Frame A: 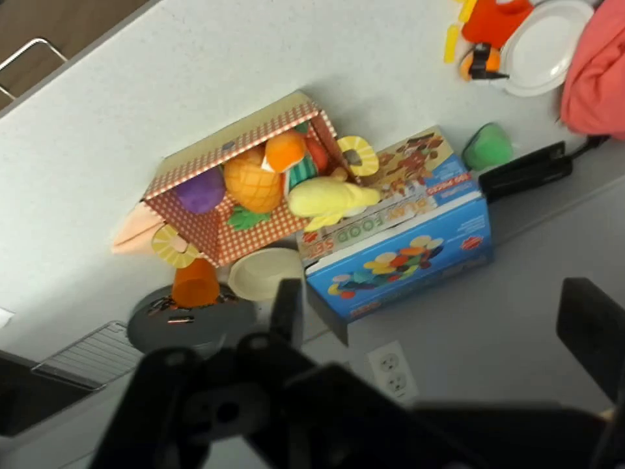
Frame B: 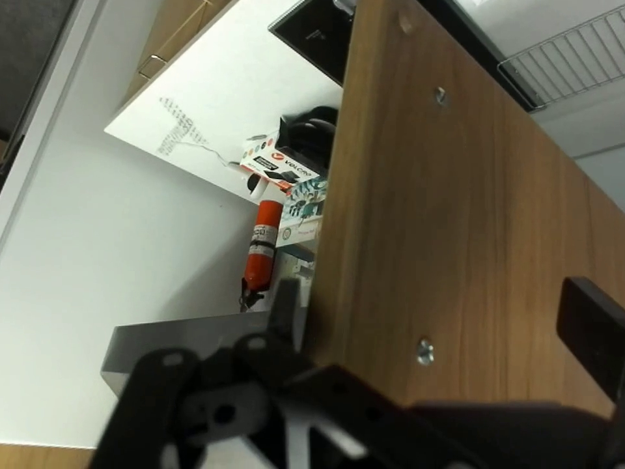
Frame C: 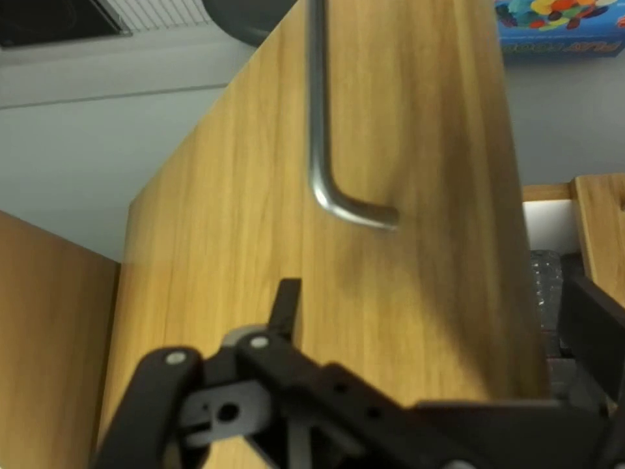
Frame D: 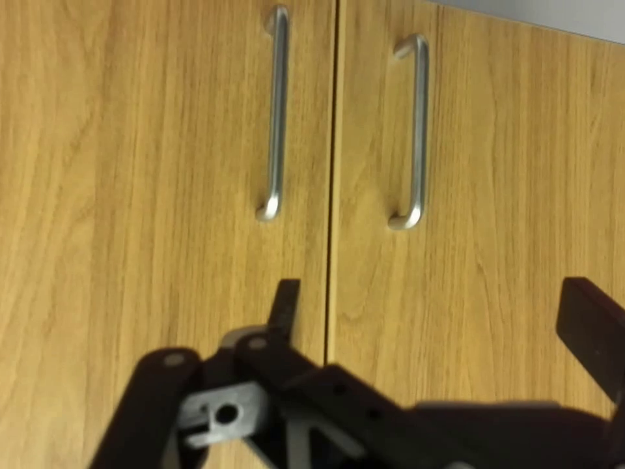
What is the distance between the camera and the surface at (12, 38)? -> about 8.8 inches
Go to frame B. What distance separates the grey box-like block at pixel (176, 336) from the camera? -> about 27.0 inches
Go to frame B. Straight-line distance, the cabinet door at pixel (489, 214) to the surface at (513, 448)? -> about 5.1 inches
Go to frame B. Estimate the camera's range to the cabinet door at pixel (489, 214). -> about 7.8 inches
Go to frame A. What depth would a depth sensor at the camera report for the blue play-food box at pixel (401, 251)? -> about 28.1 inches
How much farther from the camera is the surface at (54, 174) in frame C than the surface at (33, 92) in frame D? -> 31.9 inches
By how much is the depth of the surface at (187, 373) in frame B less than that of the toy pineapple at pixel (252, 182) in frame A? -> 22.3 inches
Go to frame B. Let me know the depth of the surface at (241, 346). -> about 4.5 inches
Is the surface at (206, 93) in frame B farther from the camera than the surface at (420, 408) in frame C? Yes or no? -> yes
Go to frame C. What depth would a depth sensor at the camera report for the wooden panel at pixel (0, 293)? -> about 14.4 inches
